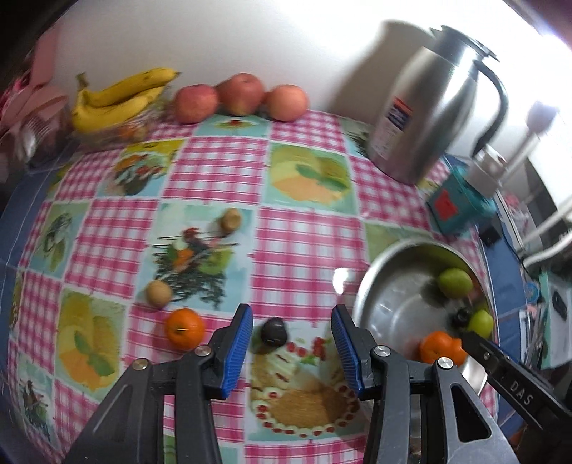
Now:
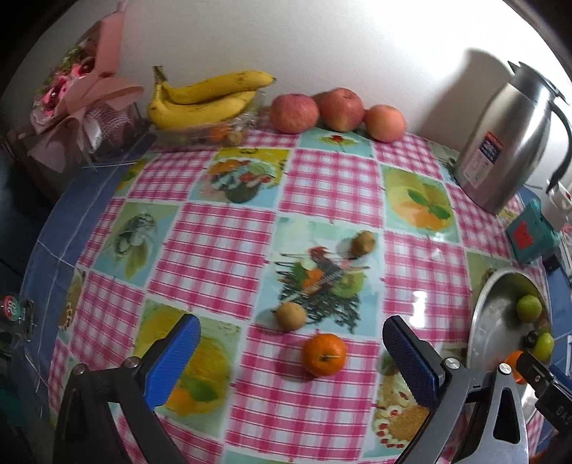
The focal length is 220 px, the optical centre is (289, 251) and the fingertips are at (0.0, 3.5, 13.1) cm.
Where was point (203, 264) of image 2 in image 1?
[102, 253]
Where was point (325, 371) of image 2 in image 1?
[185, 345]
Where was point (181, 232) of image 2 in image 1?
[88, 227]
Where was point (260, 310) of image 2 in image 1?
[139, 290]
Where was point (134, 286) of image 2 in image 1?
[56, 278]
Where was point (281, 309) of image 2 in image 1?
[149, 287]
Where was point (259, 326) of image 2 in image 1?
[139, 304]
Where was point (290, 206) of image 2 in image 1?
[172, 192]
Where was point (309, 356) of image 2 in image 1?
[168, 330]
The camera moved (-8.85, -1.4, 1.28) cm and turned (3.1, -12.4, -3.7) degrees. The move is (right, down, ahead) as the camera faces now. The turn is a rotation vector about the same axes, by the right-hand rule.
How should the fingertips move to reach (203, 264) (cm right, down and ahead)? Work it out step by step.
Same point in image 1: (102, 253)
Lens distortion: too large to triangulate
Estimated depth: about 22.7 cm
Right of the camera: about -9.4 cm
Down from the camera: about 1.4 cm
From the fingertips = (right, down, depth) - fingertips = (-9.4, 1.4, 22.7) - (0.0, 3.5, 13.1) = (-9.4, -2.1, 9.6) cm
Would the fingertips close on that exact spot? no
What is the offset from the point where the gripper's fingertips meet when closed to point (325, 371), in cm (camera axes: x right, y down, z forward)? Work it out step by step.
Same point in image 1: (185, 345)
Lens distortion: too large to triangulate
Estimated depth: about 15.5 cm
Right of the camera: about 2.8 cm
Down from the camera: about 9.6 cm
From the fingertips = (right, down, depth) - fingertips = (2.8, 9.6, 15.5) - (0.0, 3.5, 13.1) = (2.8, 6.1, 2.4) cm
Would the fingertips close on that exact spot? no
